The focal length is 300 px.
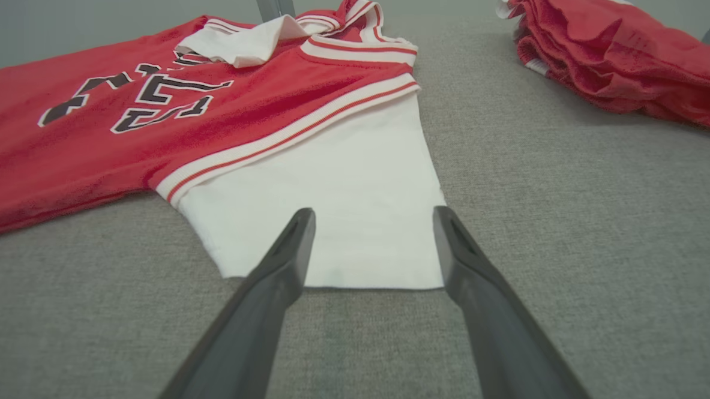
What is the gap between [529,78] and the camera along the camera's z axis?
0.729 ft

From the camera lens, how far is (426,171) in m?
0.165

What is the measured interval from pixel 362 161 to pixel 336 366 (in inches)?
4.13

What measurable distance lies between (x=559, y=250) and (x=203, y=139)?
0.207m

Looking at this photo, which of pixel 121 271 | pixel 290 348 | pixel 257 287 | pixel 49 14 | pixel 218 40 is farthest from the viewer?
pixel 49 14

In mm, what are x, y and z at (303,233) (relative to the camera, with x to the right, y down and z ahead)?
(-16, 11, 94)

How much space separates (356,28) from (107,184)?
257mm

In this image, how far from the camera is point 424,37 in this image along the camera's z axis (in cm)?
28.8

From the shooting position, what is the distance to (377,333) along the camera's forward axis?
4.77 inches

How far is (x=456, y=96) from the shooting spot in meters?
0.211

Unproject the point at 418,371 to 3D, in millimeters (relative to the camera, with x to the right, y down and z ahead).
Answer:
(24, 65, 113)

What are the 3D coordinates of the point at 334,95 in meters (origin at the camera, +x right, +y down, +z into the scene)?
(-0.014, -0.071, 0.199)

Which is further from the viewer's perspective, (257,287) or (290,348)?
(290,348)

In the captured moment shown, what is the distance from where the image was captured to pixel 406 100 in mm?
201

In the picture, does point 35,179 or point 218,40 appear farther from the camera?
point 218,40

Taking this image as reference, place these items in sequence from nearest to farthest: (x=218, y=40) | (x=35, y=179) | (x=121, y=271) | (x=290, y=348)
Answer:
1. (x=290, y=348)
2. (x=121, y=271)
3. (x=35, y=179)
4. (x=218, y=40)

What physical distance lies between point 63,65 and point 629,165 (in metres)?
0.523

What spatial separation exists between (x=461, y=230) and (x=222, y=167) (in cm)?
13.8

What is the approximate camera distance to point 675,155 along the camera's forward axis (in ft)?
0.539

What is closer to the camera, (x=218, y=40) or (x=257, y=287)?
(x=257, y=287)

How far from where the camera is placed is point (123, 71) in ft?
0.924

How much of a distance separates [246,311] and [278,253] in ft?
0.066

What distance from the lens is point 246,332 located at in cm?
6.5
